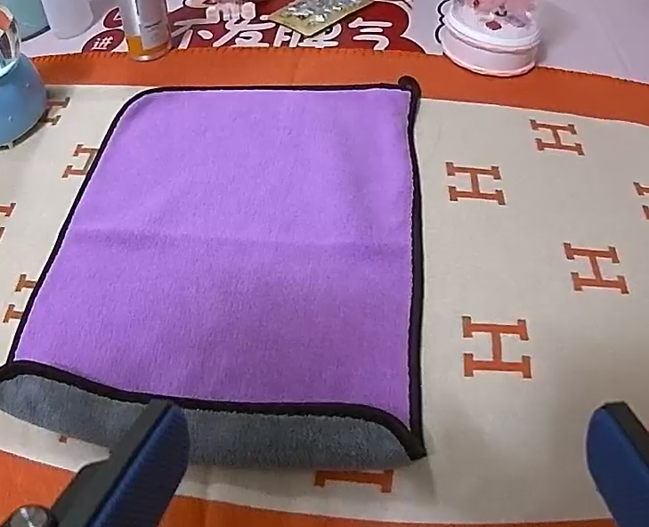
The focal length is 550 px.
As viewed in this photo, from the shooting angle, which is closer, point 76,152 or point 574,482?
point 574,482

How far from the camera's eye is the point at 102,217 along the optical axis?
1.381ft

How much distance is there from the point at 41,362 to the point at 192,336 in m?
0.108

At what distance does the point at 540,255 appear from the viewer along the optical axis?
1.273ft

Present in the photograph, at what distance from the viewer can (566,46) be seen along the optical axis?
55.7 cm

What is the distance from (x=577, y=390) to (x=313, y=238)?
215 millimetres

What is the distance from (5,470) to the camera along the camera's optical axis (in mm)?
307

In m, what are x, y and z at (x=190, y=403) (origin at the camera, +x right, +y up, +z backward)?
(-0.084, -0.086, -0.321)

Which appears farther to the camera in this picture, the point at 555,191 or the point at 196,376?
the point at 555,191

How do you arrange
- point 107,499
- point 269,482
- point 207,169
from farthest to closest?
point 207,169, point 269,482, point 107,499

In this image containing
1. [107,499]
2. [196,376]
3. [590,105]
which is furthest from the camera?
[590,105]

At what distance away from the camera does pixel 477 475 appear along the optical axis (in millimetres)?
299

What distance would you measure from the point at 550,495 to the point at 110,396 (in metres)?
0.279

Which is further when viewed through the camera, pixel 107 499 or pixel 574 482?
pixel 574 482

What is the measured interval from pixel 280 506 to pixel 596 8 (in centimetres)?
70.9

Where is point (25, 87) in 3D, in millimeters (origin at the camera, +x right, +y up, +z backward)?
(-304, 171, -467)

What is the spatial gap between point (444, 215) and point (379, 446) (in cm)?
19.5

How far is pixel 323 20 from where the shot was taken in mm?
583

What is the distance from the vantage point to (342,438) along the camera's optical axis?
0.974ft

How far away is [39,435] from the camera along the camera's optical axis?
0.323 meters

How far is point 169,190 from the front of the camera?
43.4 cm

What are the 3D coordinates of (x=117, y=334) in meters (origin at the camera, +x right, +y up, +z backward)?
(-0.145, -0.049, -0.361)

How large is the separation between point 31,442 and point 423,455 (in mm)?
258
